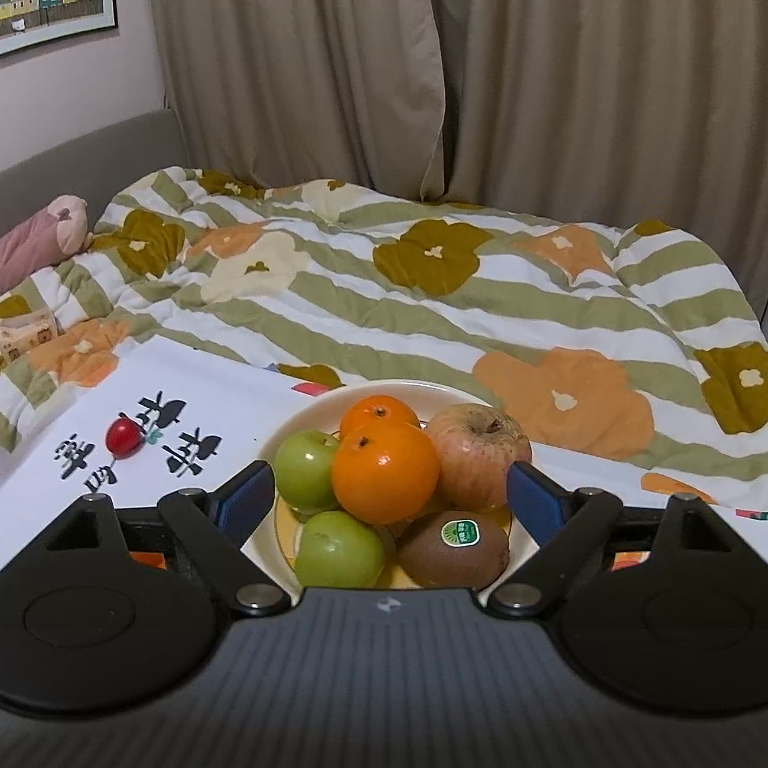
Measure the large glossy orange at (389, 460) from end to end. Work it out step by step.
Physical span ≈ 6.0 cm
Opposite edges: (362, 521), (407, 423)
Span in the image = √((407 - 362)² + (521 - 423)²) = 108 px
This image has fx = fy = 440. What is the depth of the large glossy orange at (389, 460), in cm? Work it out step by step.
Distance from the camera = focal length × physical span / span in the image = 440 × 6.0 / 108 = 24.4 cm
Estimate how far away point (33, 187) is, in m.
0.920
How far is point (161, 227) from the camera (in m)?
1.100
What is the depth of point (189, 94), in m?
1.352
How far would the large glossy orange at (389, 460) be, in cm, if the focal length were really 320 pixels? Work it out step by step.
Distance from the camera = focal length × physical span / span in the image = 320 × 6.0 / 108 = 17.8 cm
